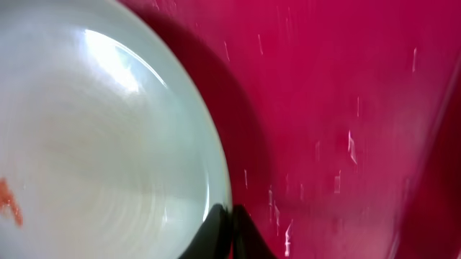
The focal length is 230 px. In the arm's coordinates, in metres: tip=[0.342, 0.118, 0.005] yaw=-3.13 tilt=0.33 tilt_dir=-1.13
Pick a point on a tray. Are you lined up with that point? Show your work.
Tray: pixel (346, 108)
Spot straight below the gripper: (232, 199)
Offset right in the picture ≈ 0.047 m
Offset up in the picture ≈ 0.043 m
Picture right, in the arm's axes = (cos(yaw), sin(yaw)) = (cos(-3.13), sin(-3.13)) = (-1.000, -0.012)
Picture up, in the arm's axes = (-sin(yaw), cos(yaw)) = (0.012, -1.000)
Move = offset right * picture right + offset up * picture up = 0.047 * (-1.000, -0.012) + 0.043 * (0.012, -1.000) = (-0.046, -0.044) m
Target = tip + move = (0.342, 0.118) + (-0.046, -0.044) = (0.296, 0.074) m
Distance to move = sqrt((-0.046)^2 + (-0.044)^2) = 0.064 m
Lined up (within 0.02 m)? 0.064 >= 0.02, so no
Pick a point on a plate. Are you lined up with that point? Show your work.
Plate: pixel (86, 144)
Spot straight below the gripper: (232, 199)
Offset right in the picture ≈ -0.076 m
Offset up in the picture ≈ 0.024 m
Picture right, in the arm's axes = (cos(yaw), sin(yaw)) = (cos(-3.13), sin(-3.13)) = (-1.000, -0.012)
Picture up, in the arm's axes = (-sin(yaw), cos(yaw)) = (0.012, -1.000)
Move = offset right * picture right + offset up * picture up = -0.076 * (-1.000, -0.012) + 0.024 * (0.012, -1.000) = (0.076, -0.023) m
Target = tip + move = (0.342, 0.118) + (0.076, -0.023) = (0.418, 0.095) m
Distance to move = sqrt(0.076^2 + (-0.023)^2) = 0.079 m
Lined up (within 0.02 m)? 0.079 >= 0.02, so no
